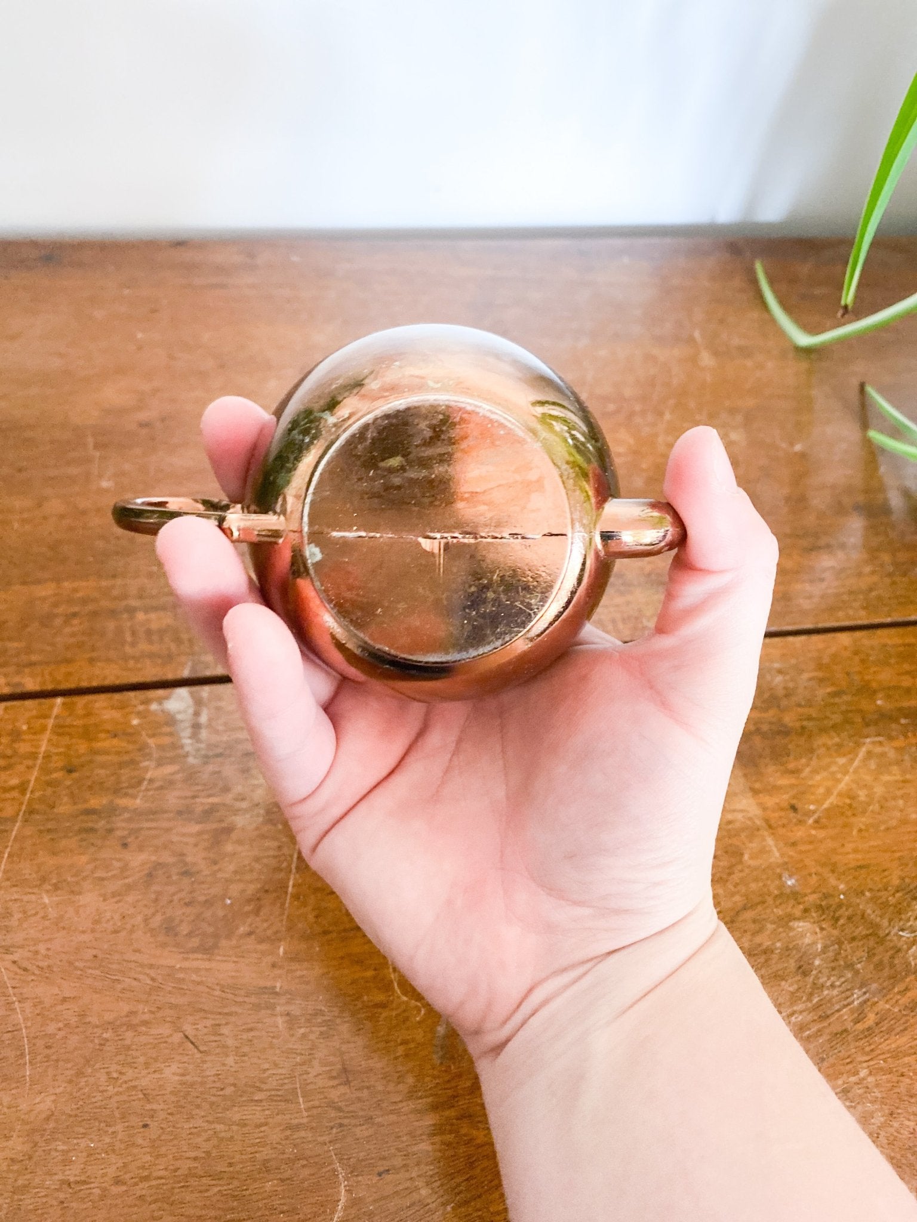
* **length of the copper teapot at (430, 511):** 112 mm
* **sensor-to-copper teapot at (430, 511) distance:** 238 mm
